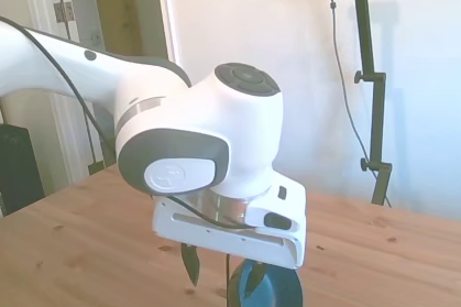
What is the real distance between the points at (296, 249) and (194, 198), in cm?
13.6
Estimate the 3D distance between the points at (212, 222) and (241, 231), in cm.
3.7
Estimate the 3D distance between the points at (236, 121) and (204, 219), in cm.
17.6
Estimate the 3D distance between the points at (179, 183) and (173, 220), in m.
0.14
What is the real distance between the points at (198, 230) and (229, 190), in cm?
10.9
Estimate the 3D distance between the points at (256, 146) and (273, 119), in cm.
3.2
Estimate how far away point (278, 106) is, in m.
0.43
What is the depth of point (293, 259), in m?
0.53
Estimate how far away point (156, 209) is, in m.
0.55
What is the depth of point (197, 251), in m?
0.58
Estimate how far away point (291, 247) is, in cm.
52.0
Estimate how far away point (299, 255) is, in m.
0.52
